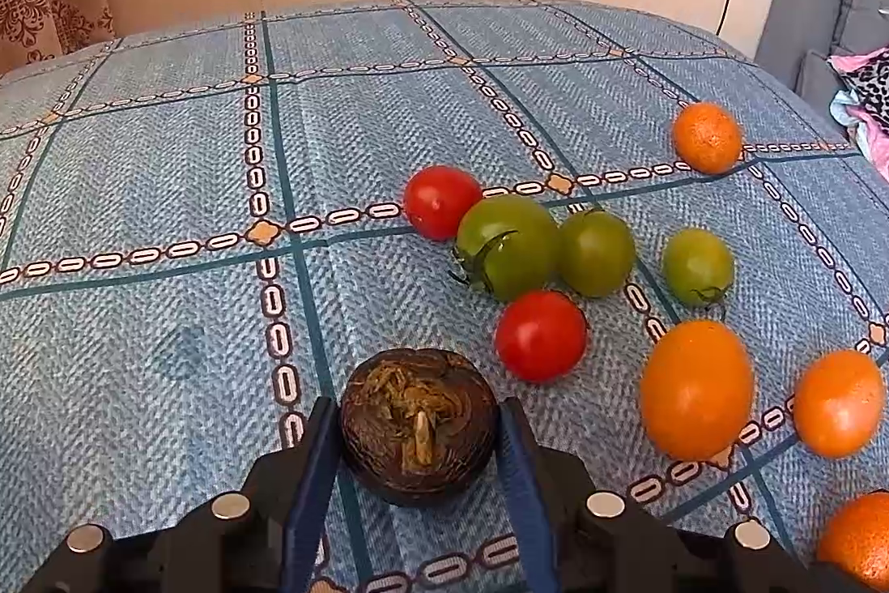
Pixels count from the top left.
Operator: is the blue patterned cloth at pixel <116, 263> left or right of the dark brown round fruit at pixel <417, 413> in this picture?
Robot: Left.
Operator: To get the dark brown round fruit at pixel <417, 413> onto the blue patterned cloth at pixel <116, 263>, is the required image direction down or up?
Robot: Up.
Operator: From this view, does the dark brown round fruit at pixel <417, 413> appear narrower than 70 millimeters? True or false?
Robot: True.
